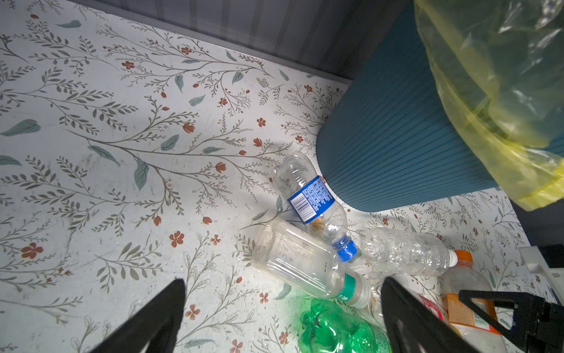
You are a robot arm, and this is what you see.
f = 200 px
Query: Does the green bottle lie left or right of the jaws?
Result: right
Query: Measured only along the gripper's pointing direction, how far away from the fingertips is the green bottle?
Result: 58 mm
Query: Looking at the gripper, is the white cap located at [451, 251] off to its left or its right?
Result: right
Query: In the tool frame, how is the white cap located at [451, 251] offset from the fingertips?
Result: right 291 mm, down 171 mm, forward 183 mm
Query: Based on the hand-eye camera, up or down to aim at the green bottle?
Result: down
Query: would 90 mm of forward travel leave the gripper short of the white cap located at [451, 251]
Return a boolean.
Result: true
